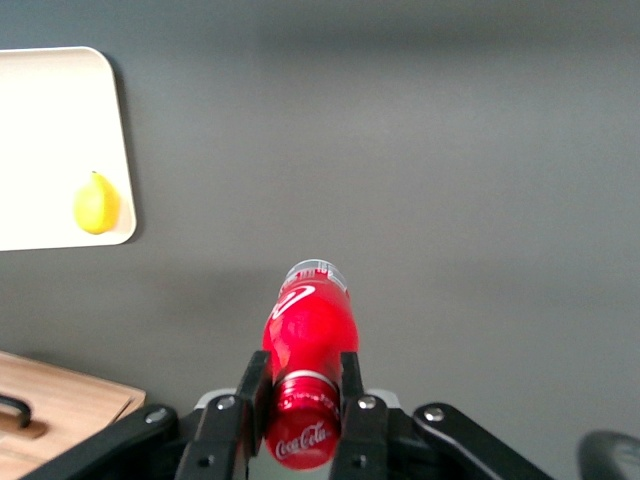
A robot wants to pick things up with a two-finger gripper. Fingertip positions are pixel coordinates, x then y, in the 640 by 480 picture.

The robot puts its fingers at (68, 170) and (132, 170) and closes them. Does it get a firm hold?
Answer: No

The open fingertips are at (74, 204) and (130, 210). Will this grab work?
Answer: Yes

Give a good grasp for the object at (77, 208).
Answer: [[70, 196], [133, 200]]

